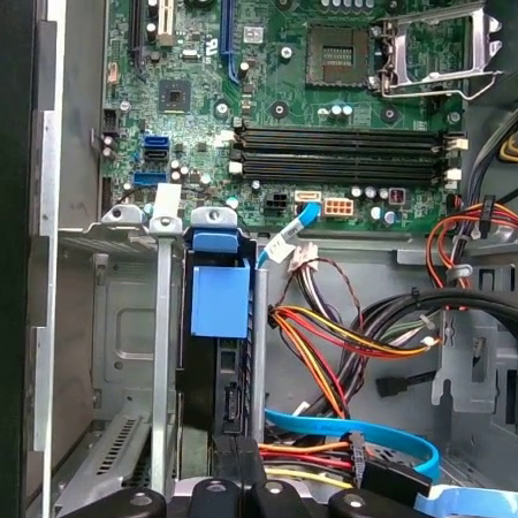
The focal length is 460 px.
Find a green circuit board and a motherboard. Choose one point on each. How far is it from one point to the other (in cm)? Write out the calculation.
Green circuit board: at (172, 97), depth ~ 30.8 cm
Motherboard: at (245, 103), depth ~ 30.8 cm
Gap in the image plane ~ 5.0 cm
Depth gap = 30.8 - 30.8 = 0.0 cm
Distance = sqrt(gap in the image plane**2 + depth gap**2) = sqrt(5.0**2 + 0.0**2) = 5.0 cm
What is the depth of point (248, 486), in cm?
11.9
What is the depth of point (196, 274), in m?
0.168
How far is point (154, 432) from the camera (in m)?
0.173
